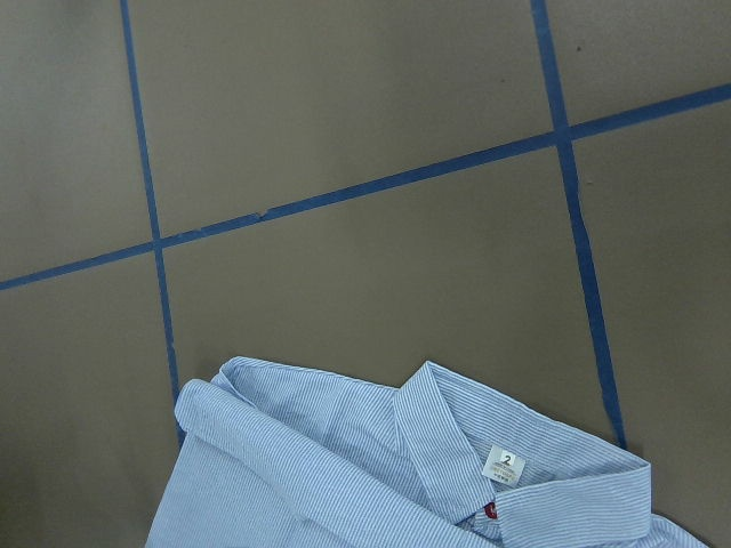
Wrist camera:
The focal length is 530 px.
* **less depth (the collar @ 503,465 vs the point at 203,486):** collar @ 503,465
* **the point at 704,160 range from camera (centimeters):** 34
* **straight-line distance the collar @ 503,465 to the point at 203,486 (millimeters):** 278
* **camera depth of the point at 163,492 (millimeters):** 526
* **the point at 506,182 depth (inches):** 15
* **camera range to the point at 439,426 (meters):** 0.40
